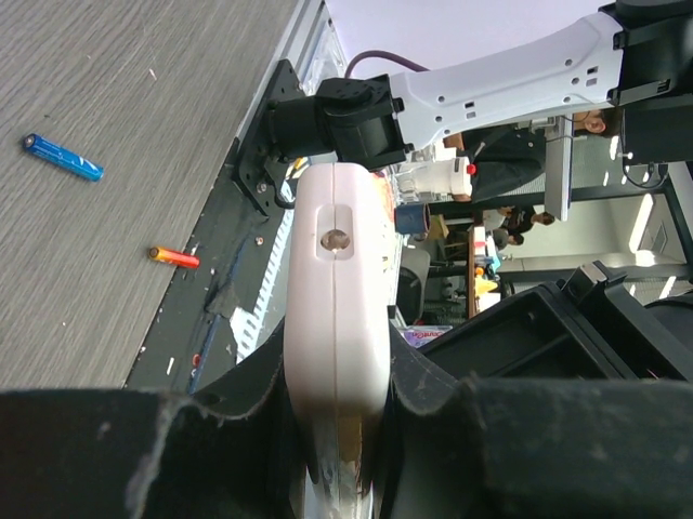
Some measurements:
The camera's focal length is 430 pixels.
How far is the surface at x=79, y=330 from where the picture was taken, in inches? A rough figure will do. approximately 10 inches
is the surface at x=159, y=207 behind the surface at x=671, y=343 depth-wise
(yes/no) yes
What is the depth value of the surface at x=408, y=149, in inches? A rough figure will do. approximately 16 inches
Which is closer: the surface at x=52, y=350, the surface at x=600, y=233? the surface at x=52, y=350
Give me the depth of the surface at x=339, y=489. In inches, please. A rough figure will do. approximately 3 inches
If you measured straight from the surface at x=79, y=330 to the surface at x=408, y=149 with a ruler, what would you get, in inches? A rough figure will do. approximately 12 inches
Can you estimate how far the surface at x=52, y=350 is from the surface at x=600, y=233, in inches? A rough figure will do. approximately 181 inches
